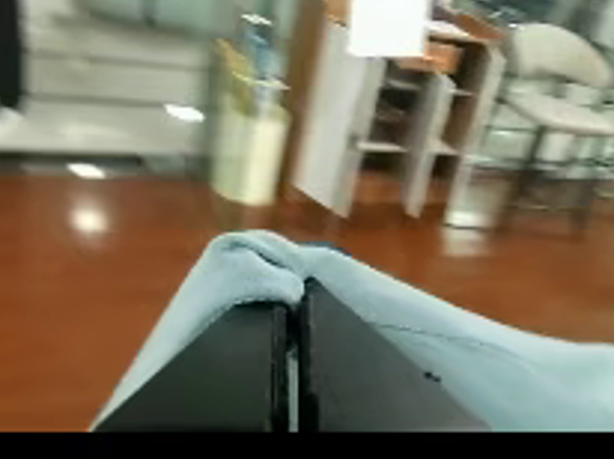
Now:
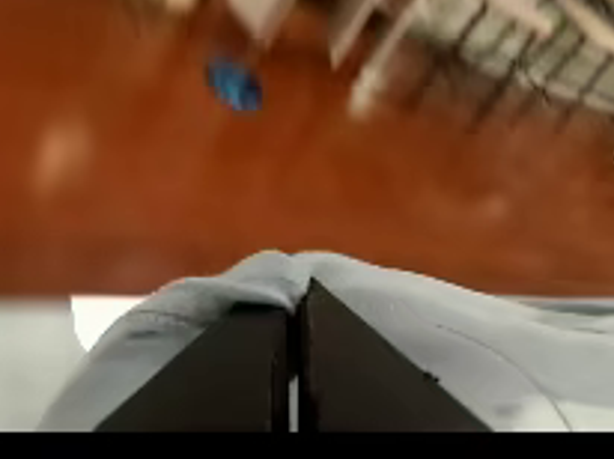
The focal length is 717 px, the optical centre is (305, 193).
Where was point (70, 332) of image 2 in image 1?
out of view
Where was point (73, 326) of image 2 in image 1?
out of view
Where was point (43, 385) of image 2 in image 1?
out of view
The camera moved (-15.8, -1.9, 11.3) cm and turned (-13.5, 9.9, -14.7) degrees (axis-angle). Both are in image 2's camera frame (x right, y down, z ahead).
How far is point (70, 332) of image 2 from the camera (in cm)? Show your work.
Match in image 1: out of view, so can't triangulate
Depth ~ 73.2 cm
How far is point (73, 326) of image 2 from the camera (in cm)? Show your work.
Match in image 1: out of view, so can't triangulate
Depth ~ 73.7 cm
